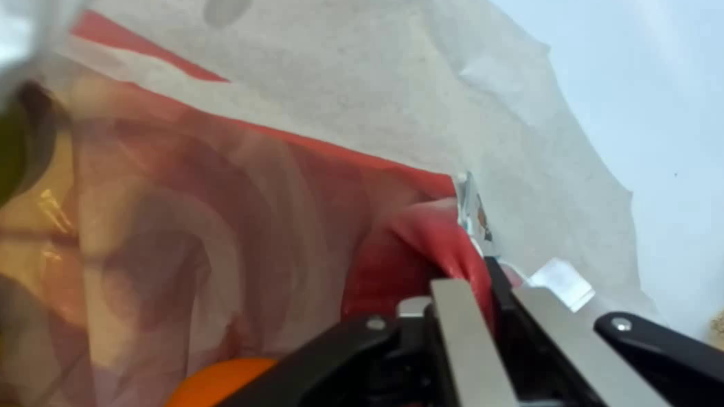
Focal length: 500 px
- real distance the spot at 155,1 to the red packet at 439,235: 145 millimeters
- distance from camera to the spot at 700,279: 220 millimeters
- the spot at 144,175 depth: 202 millimeters
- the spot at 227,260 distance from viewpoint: 209 millimeters
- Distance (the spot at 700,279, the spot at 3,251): 298 millimeters
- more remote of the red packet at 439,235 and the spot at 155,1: the spot at 155,1
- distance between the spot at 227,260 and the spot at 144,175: 47 millimeters
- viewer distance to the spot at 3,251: 211 millimeters
